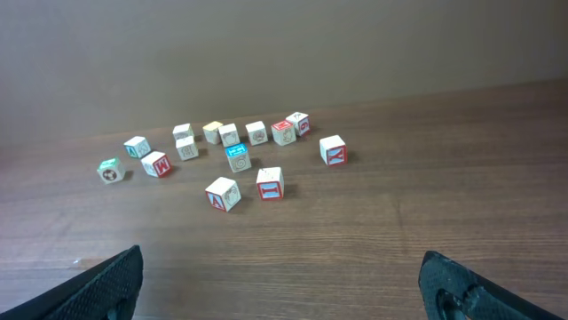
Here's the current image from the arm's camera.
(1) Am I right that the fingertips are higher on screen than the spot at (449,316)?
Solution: Yes.
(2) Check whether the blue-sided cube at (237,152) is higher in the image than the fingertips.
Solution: Yes.
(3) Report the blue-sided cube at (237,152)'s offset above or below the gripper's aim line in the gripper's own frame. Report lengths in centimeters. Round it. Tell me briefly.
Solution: The gripper should go 10 centimetres down.
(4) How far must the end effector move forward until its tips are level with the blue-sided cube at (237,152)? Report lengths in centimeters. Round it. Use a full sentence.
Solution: The approach depth from the fingertips to the blue-sided cube at (237,152) is about 32 centimetres.
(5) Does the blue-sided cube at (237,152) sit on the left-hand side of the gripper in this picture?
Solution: Yes.
